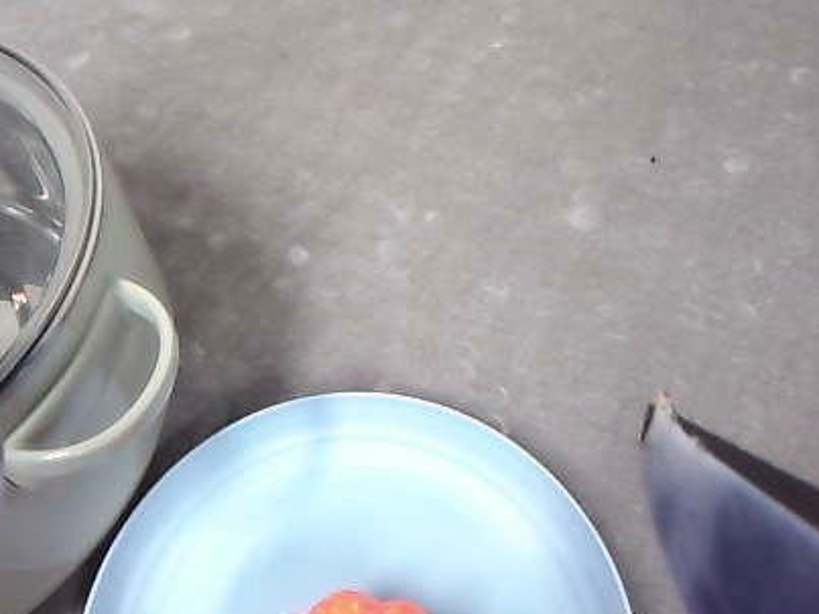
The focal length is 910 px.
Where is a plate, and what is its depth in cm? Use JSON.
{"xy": [387, 497], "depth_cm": 38.0}
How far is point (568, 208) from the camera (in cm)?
46.8
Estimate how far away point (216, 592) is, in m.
0.363
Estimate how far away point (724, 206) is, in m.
0.460
